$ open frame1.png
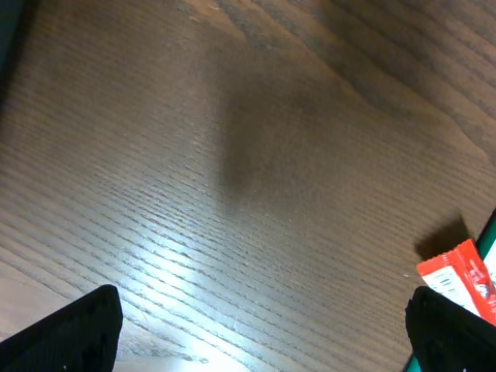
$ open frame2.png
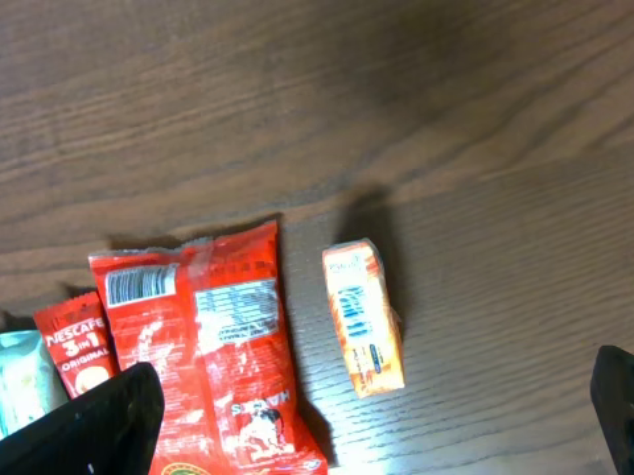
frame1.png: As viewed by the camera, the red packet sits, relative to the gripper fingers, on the right.
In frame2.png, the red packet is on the left.
